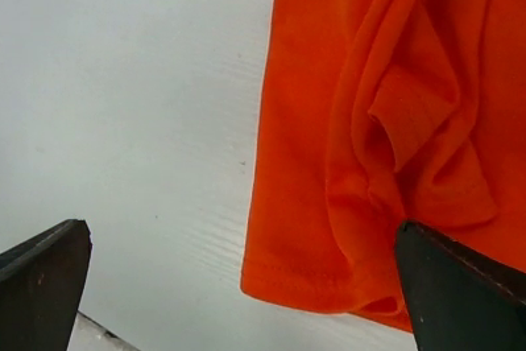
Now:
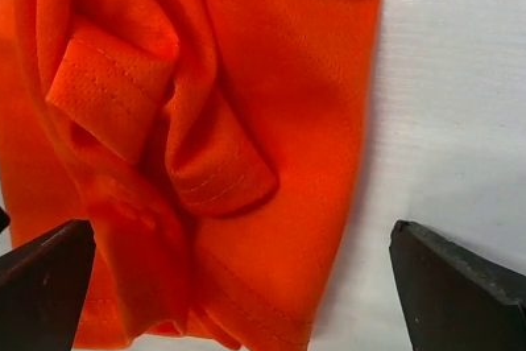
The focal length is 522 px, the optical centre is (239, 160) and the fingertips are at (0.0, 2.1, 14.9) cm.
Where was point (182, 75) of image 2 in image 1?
[457, 118]
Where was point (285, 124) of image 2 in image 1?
[518, 172]
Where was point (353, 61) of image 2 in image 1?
out of view
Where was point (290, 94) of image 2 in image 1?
out of view
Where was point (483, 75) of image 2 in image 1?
out of view
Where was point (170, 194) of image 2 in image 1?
[407, 203]
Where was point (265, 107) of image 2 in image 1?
[505, 156]
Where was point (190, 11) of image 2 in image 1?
[470, 74]
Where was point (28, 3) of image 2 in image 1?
[366, 44]
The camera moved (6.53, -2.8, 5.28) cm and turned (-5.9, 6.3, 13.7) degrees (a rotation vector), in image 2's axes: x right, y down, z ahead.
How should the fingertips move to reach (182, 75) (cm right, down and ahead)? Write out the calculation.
Match in image 1: (457, 118)
Lens distortion: small
Corrected for the turn = (457, 118) rotated by (5.9, -6.3, -13.7) degrees = (374, 23)
Parallax in x = 374 - 182 = 192 px
Pixels from centre = 374 - 239 = 135 px
Depth = (focal length · move right - pixels from centre · move ahead) / parallax = (522 · 6.53 - 135 · 5.28) / 192 = (3408.66 - 712.8) / 192 = 2695.86 / 192 = 14.0 cm
Right of the camera = (x - centre x) · depth / focal length = (182 - 239) · 14.0 / 522 = -1.5 cm
Down from the camera = (y - centre y) · depth / focal length = (75 - 160) · 14.0 / 522 = -2.3 cm
Offset = (right, down, depth) - fingertips = (-1.5, -2.3, 14.0) - (0.0, 2.1, 14.9) = (-1.5, -4.4, -0.9) cm
Between the fingers? no
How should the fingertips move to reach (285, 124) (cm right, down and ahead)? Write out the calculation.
Match in image 1: (518, 172)
Lens distortion: small
Corrected for the turn = (518, 172) rotated by (5.9, -6.3, -13.7) degrees = (440, 62)
Parallax in x = 440 - 285 = 155 px
Pixels from centre = 440 - 239 = 201 px
Depth = (focal length · move right - pixels from centre · move ahead) / parallax = (522 · 6.53 - 201 · 5.28) / 155 = (3408.66 - 1061.28) / 155 = 2347.38 / 155 = 15.1 cm
Right of the camera = (x - centre x) · depth / focal length = (285 - 239) · 15.1 / 522 = 1.3 cm
Down from the camera = (y - centre y) · depth / focal length = (124 - 160) · 15.1 / 522 = -1.0 cm
Offset = (right, down, depth) - fingertips = (1.3, -1.0, 15.1) - (0.0, 2.1, 14.9) = (1.3, -3.1, 0.2) cm
Between the fingers? no
